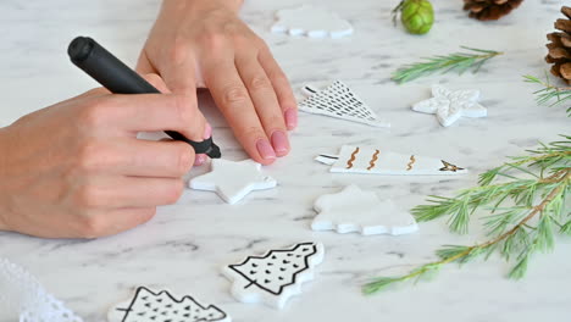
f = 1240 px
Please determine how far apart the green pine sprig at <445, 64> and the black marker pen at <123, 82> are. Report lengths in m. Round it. Roughly 0.30 m.
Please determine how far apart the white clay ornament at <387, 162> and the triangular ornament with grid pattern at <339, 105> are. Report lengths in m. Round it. Roughly 0.09 m.
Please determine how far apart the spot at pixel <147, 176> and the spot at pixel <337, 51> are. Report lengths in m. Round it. Roughly 0.25 m.
